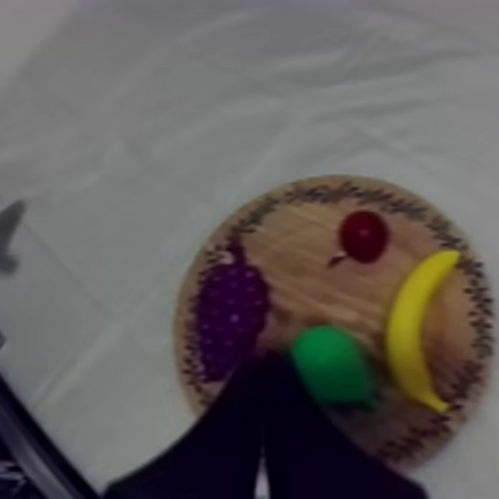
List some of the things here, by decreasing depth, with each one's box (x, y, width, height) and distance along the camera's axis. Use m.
- round wooden board: [174, 175, 321, 291]; 0.528 m
- red cherry: [338, 211, 51, 52]; 0.474 m
- purple grape bunch: [194, 242, 75, 140]; 0.465 m
- yellow object: [386, 251, 73, 162]; 0.426 m
- green toy fruit: [291, 325, 86, 78]; 0.412 m

